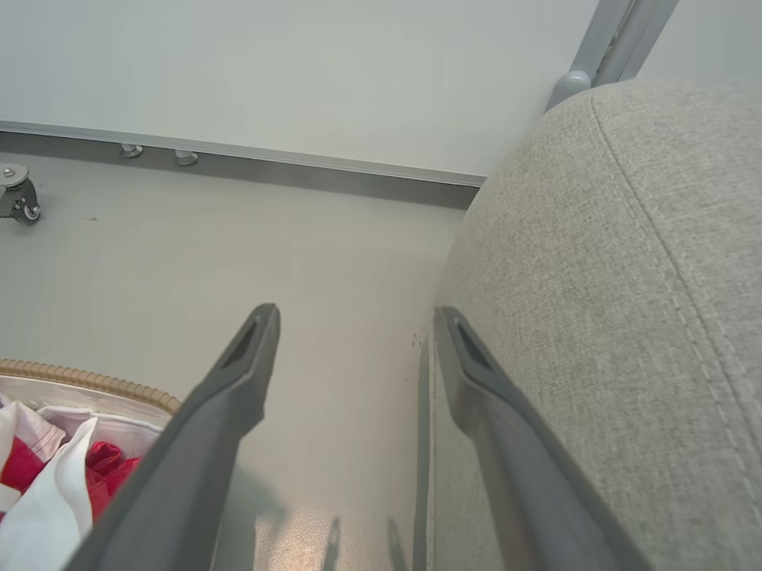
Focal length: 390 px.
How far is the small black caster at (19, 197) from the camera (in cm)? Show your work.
Real span ≈ 5.7 cm
Edge pixels: (14, 219), (23, 181)
Apparent span = sqrt((23 - 14)^2 + (219 - 181)^2) = 39 px
Distance from the camera = focal length * real span / apparent span = 390 * 5.7 / 39 = 57.0 cm
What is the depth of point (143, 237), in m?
0.58
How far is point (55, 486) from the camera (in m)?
0.23
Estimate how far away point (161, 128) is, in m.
0.59
